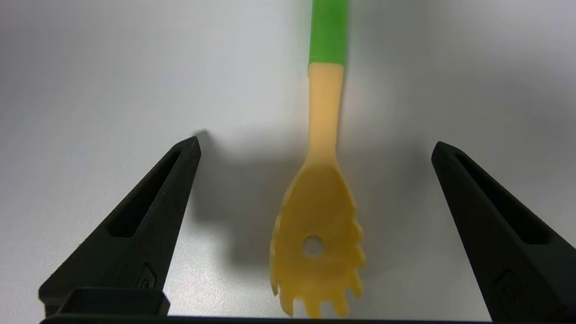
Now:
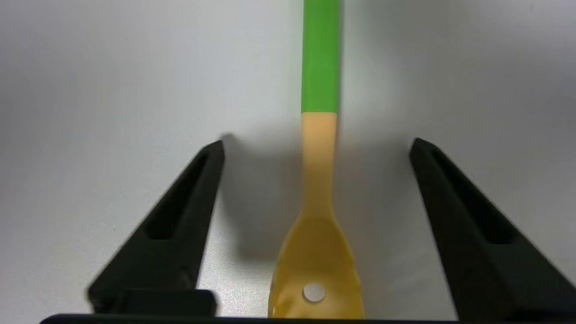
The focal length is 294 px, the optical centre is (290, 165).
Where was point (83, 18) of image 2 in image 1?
out of view
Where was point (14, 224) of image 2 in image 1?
[14, 171]
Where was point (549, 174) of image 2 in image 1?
[516, 152]
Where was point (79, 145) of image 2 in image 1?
[88, 97]
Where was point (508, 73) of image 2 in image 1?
[484, 61]
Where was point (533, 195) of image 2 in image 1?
[503, 170]
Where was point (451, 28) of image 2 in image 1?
[437, 19]
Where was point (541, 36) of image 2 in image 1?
[511, 33]
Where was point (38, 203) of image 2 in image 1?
[41, 152]
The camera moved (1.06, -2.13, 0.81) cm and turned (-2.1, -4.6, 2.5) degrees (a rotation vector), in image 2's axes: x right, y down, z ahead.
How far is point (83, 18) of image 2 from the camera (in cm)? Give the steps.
Same point in image 1: out of view, so can't triangulate
Depth by eye ≈ 12.0 cm
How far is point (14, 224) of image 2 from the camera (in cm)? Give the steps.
Same point in image 1: (14, 171)
Lens distortion: small
Without the rotation = (14, 171) rotated by (2.1, 4.6, -2.5) degrees = (56, 171)
Shift in y = 171 − 224 = -53 px
Pixels from centre = 171 − 165 = 6 px
Depth = (focal length × move down − pixels from centre × move ahead) / shift = (294 × (-2.13) − 6 × 0.81) / (-53) = (-626.22 − 4.86) / (-53) = -631.08 / (-53) = 11.9 cm
